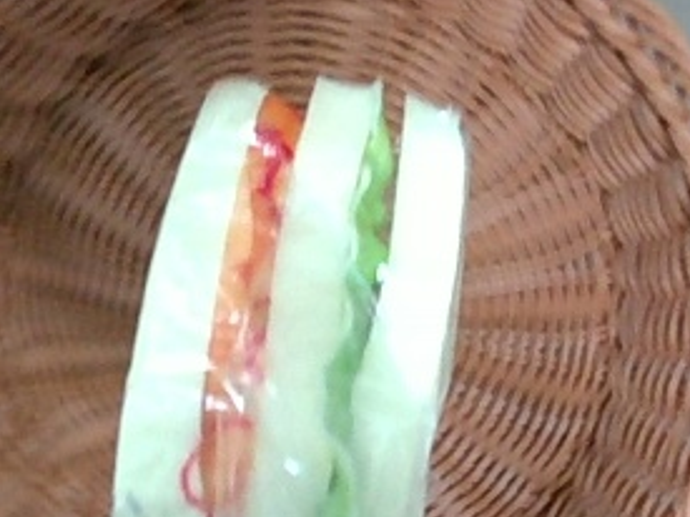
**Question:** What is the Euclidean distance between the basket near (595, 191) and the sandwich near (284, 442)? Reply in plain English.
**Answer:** The straight-line distance between the basket near (595, 191) and the sandwich near (284, 442) is 8.4 in.

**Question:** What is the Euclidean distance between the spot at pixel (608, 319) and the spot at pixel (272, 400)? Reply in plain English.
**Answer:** The straight-line distance between the spot at pixel (608, 319) and the spot at pixel (272, 400) is 8.5 in.

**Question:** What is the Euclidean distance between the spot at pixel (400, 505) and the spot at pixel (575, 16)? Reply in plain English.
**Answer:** The straight-line distance between the spot at pixel (400, 505) and the spot at pixel (575, 16) is 7.3 in.

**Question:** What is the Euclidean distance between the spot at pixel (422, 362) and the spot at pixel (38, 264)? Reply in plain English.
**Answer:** The straight-line distance between the spot at pixel (422, 362) and the spot at pixel (38, 264) is 9.5 in.

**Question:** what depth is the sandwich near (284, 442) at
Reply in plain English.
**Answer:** The camera depth at the sandwich near (284, 442) is 5.0 in.

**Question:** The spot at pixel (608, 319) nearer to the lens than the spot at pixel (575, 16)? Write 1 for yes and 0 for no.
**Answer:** 0

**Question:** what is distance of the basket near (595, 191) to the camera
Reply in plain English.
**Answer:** The camera sees the basket near (595, 191) at a depth of 12.4 in.

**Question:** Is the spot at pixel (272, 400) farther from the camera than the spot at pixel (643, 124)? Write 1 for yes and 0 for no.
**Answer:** 0

